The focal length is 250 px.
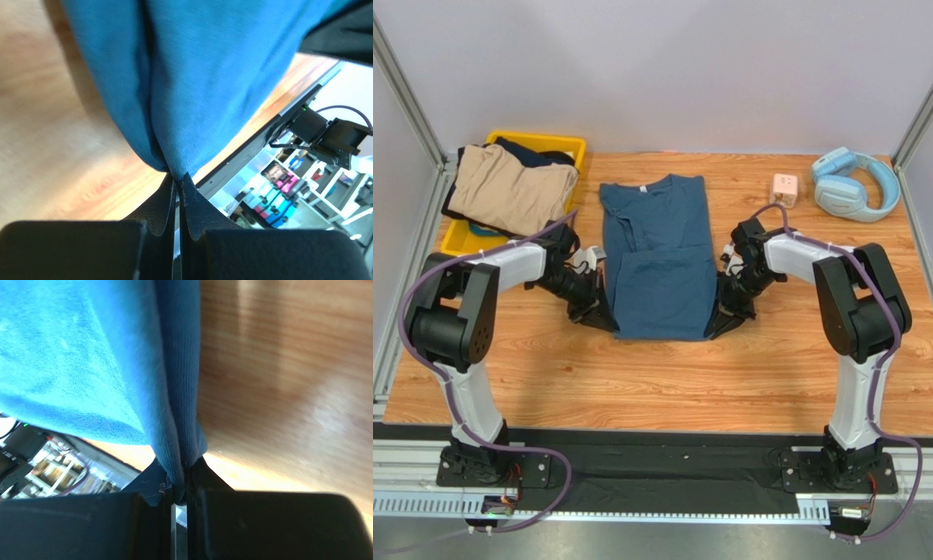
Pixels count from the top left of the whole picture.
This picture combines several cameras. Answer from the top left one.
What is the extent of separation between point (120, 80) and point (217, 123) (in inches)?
2.85

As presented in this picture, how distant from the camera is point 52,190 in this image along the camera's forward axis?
0.123 meters

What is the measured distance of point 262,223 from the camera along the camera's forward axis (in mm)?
3842

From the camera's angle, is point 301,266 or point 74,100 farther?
point 74,100

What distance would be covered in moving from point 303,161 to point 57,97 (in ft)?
15.934

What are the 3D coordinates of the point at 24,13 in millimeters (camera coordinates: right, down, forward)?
(-43, -34, 65)

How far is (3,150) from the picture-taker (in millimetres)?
88

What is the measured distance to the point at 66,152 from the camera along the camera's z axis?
114 millimetres

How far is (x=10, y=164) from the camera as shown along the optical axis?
0.094 meters

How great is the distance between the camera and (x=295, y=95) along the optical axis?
1.510 ft

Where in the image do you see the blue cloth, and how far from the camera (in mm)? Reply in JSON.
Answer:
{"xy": [190, 76], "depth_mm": 120}

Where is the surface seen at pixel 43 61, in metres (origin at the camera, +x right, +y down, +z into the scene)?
(-0.045, -0.025, 0.078)

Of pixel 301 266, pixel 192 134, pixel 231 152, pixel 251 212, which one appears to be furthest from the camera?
pixel 251 212

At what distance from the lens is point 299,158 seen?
4.482 meters

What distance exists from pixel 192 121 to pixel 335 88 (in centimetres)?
78.1

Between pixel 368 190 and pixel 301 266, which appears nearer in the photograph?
pixel 301 266

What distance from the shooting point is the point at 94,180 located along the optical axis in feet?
0.482

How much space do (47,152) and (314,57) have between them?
38.2 cm
